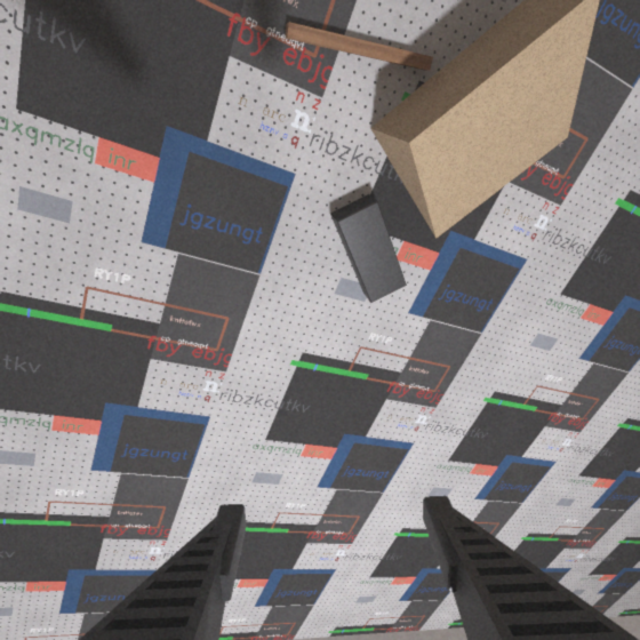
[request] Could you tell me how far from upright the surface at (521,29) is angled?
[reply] 0°
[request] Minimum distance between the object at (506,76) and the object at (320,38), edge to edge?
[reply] 0.7 cm
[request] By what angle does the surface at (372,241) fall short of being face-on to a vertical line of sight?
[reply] 0°
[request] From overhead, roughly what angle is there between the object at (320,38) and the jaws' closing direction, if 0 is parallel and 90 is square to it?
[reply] 12°
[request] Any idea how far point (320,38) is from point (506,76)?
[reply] 12.1 cm
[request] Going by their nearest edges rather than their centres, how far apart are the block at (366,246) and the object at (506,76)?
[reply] 2.8 cm
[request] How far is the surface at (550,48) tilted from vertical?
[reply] 58°
